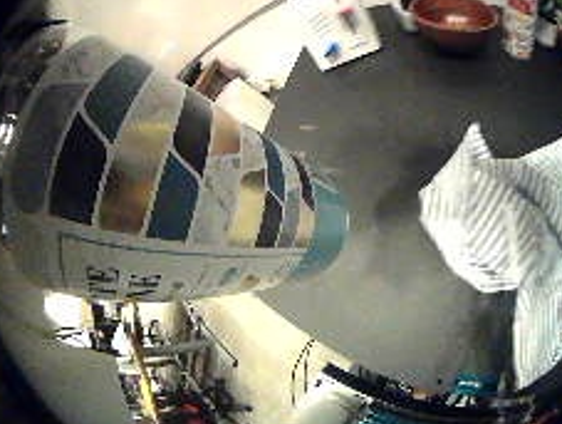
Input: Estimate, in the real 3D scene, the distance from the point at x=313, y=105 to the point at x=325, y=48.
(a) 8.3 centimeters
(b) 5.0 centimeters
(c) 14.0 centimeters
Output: c
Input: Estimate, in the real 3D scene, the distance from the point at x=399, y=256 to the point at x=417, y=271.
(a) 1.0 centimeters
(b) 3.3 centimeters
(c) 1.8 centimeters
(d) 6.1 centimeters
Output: b
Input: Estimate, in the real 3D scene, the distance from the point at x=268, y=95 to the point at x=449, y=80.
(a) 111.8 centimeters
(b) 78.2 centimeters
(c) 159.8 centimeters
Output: a
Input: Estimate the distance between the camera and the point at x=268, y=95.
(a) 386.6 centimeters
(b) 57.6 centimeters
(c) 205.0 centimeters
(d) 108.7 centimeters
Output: d
